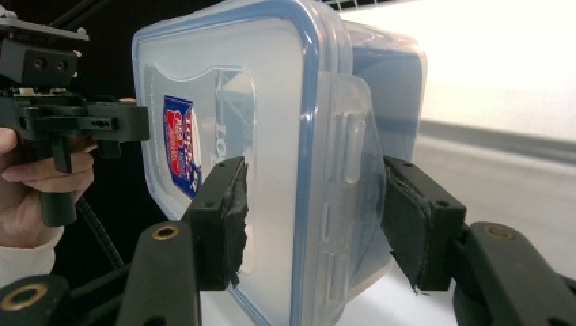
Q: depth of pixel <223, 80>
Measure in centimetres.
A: Roughly 12.2 centimetres.
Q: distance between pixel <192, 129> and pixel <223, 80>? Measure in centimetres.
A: Roughly 6.6 centimetres.
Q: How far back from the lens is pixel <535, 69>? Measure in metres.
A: Roughly 0.359 metres.
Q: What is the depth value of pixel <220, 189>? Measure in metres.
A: Roughly 0.079 metres.
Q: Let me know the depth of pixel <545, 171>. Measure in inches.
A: Roughly 11.9 inches.
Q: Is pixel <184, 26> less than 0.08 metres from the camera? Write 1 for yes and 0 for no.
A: 0
